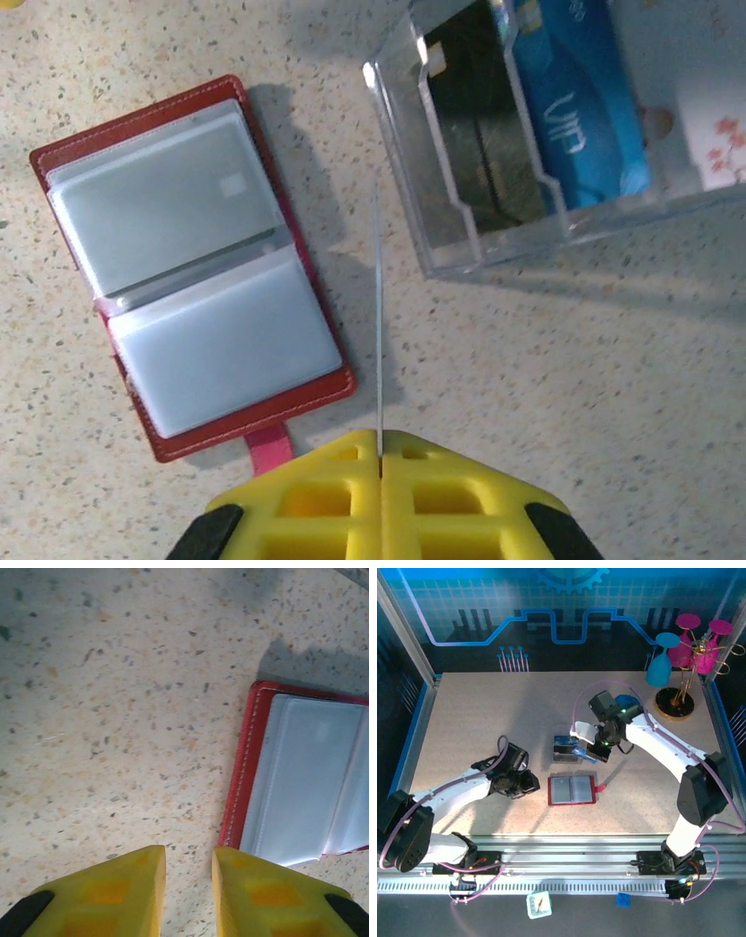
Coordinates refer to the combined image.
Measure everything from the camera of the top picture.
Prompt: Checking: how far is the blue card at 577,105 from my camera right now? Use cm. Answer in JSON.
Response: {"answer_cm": 16.7}

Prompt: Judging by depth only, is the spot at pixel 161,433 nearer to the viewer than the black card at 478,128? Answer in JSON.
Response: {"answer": false}

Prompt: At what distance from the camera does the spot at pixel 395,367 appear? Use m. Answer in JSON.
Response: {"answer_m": 0.222}

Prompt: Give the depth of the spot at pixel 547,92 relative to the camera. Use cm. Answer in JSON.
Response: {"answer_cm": 17.3}

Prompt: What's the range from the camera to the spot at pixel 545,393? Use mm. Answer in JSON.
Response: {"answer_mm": 223}

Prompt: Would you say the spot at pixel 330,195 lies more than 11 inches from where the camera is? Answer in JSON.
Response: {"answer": false}

